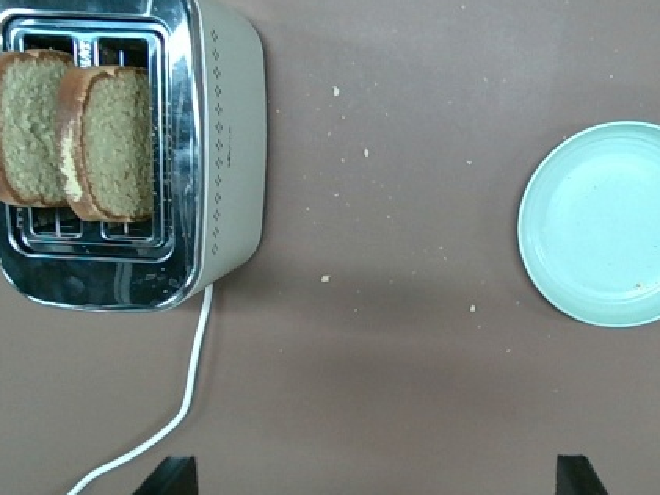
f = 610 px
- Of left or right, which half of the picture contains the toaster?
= left
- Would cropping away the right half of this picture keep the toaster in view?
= yes
